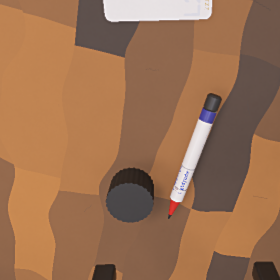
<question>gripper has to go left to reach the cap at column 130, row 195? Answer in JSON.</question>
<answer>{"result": true}</answer>
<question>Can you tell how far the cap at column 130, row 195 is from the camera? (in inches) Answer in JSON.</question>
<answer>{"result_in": 6.7}</answer>
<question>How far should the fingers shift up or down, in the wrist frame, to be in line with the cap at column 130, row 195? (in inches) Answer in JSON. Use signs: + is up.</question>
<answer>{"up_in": 0.3}</answer>
